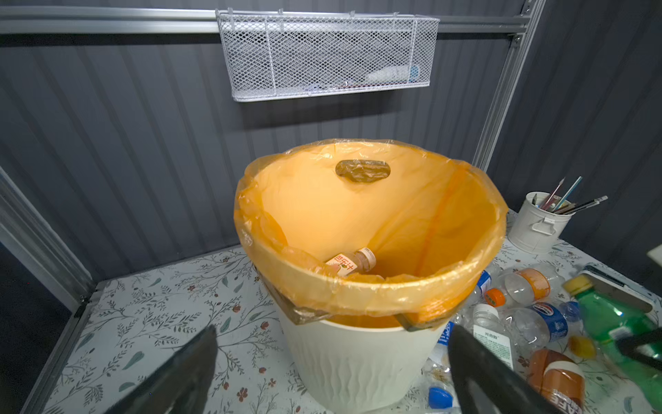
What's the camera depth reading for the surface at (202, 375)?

around 8.4 centimeters

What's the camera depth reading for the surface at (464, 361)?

around 8.2 centimeters

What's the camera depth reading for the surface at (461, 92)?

around 67.9 centimeters

